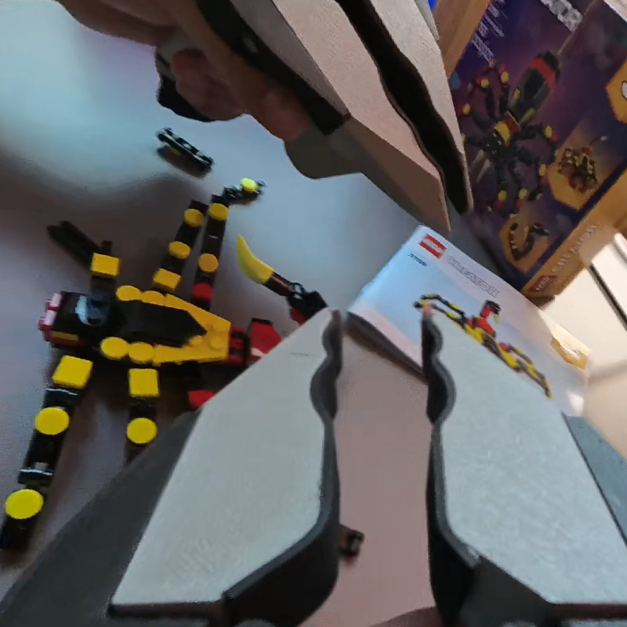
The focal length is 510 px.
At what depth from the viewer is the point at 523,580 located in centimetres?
6.0

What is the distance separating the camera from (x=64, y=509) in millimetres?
161

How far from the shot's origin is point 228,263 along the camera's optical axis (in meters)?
0.250

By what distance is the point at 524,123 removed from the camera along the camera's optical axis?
0.294 meters

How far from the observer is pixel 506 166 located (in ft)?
1.010

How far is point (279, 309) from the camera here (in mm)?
241

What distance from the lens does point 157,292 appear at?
21.0 cm

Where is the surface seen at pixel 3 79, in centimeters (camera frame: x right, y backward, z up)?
(-14.5, -28.1, 10.9)

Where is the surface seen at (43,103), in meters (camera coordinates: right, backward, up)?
(-0.127, -0.280, 0.099)

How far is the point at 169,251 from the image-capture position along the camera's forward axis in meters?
0.222

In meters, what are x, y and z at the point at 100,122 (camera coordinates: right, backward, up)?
(-0.103, -0.284, 0.093)

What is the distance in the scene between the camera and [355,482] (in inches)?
7.62
